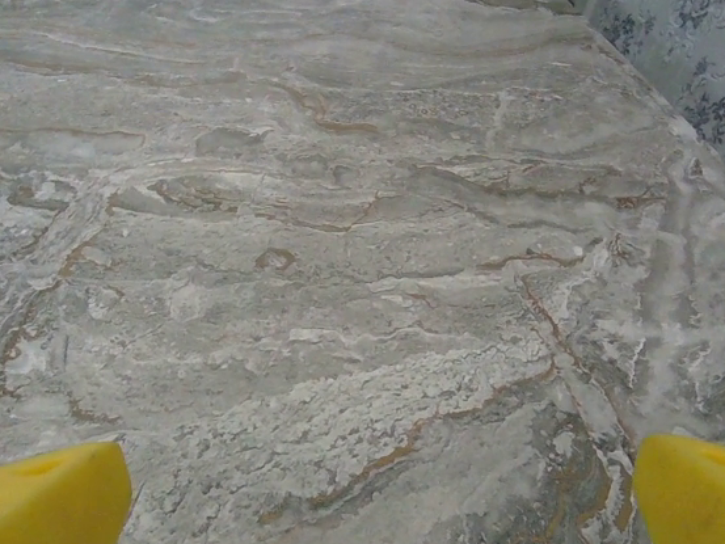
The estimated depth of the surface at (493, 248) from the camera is 210 mm.
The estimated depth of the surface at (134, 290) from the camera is 187 mm.
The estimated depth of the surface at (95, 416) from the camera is 157 mm.
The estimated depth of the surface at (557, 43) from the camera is 327 mm.
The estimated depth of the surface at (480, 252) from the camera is 208 mm.
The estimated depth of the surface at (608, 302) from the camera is 195 mm.
